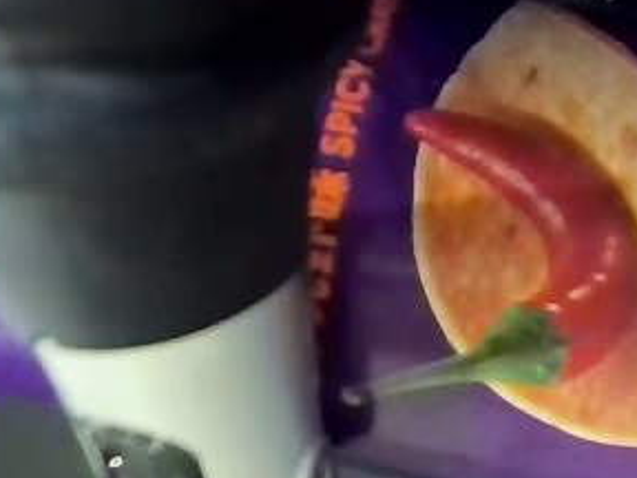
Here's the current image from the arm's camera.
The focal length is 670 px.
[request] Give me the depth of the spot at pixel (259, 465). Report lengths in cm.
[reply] 7.5 cm, roughly.
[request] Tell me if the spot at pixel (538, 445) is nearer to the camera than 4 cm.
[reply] No.
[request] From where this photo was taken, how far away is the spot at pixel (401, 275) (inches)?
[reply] Its depth is about 3.2 in.
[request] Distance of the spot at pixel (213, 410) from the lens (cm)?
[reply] It's 7.0 cm away.
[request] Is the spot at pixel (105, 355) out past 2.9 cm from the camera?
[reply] Yes.
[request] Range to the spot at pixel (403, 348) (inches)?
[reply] About 3.3 in.
